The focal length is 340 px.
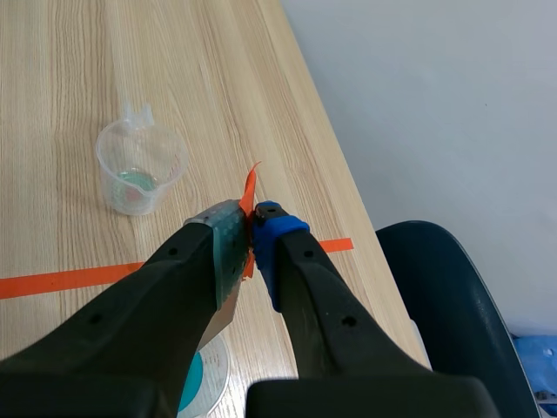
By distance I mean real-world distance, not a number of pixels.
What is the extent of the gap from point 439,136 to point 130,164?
85.9cm

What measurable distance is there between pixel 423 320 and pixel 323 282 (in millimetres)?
579

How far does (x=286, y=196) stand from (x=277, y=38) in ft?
1.304

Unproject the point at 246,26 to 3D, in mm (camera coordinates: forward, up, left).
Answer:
(706, 377, 77)

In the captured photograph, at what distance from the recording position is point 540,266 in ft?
4.174

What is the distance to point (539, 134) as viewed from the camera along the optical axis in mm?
889

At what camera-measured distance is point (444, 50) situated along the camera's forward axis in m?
0.812

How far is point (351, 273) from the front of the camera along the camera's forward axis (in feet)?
1.777

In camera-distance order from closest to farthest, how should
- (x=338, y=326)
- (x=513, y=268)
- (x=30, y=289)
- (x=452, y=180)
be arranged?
1. (x=338, y=326)
2. (x=30, y=289)
3. (x=452, y=180)
4. (x=513, y=268)

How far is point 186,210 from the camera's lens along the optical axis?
45.7 centimetres

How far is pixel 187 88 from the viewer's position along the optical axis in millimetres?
555

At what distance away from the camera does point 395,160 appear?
1096 mm

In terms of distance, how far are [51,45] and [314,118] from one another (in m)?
0.441

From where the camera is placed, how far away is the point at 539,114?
0.850 meters

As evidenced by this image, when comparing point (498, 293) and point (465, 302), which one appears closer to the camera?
point (465, 302)

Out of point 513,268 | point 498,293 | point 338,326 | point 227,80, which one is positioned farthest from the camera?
point 498,293

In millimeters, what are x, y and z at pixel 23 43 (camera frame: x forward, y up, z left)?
(455, 222, 351)

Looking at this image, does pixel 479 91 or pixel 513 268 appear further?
pixel 513 268

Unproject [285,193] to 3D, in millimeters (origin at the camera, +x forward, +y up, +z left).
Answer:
(552, 21, -4)

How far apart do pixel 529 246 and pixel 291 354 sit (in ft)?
3.820

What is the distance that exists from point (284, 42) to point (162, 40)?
0.921 feet

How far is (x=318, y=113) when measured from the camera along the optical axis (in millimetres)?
690

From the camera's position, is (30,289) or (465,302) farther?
(465,302)
